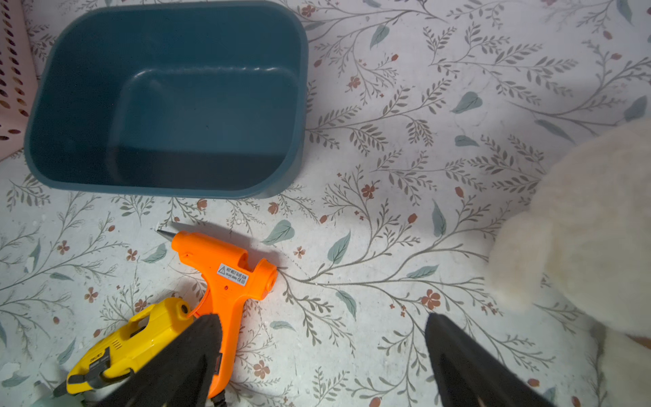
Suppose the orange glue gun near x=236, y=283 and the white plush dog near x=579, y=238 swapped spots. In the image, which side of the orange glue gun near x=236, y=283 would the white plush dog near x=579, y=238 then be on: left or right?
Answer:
left
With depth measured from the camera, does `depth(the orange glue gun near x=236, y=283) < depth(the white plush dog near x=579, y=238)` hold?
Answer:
no
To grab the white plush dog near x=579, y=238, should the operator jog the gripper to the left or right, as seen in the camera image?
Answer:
right
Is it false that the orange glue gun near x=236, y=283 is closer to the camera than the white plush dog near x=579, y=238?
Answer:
yes
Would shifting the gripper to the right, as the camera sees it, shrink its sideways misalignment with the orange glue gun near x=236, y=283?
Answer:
no
